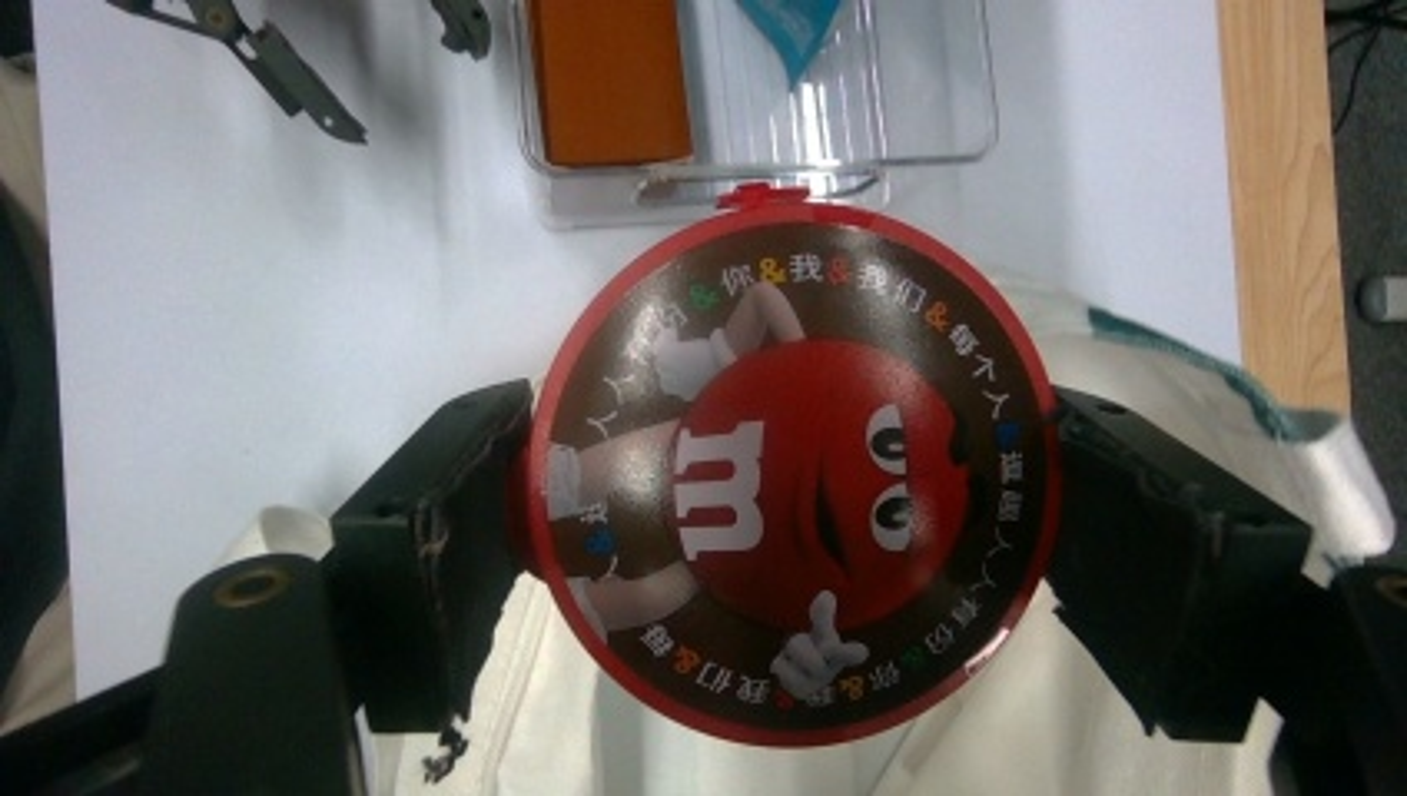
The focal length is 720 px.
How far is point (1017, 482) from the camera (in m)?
0.09
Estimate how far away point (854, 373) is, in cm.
8.8
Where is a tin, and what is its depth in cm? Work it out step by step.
Pixel: (794, 479)
Edges: (604, 667), (984, 287)
Span in the image = √((984 − 604)² + (667 − 287)²) = 537 px
Physical span ≈ 6.5 cm
Distance from the camera = focal length × physical span / span in the image = 720 × 6.5 / 537 = 8.7 cm
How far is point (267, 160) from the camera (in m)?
0.27
